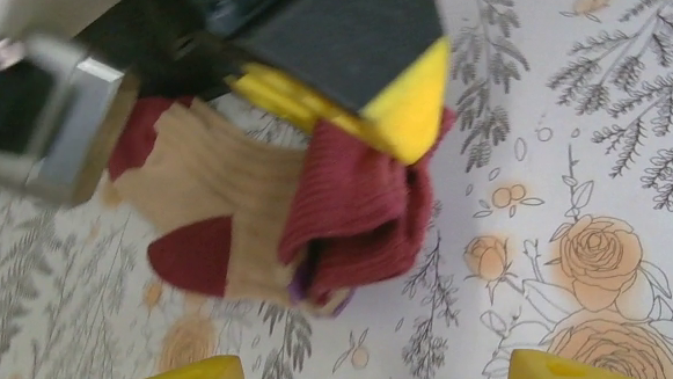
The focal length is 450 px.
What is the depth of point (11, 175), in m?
0.101
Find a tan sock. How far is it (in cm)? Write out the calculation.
Position in the image: (214, 187)
Edge pixels: (197, 291), (270, 145)
Size in the image = √((270 − 197)² + (291 − 145)²) = 163 px
Physical size ≈ 9.4 cm
Depth = focal length × physical size / size in the image = 450 × 9.4 / 163 = 26.0 cm
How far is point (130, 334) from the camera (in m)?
0.262
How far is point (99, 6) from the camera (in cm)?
11.9
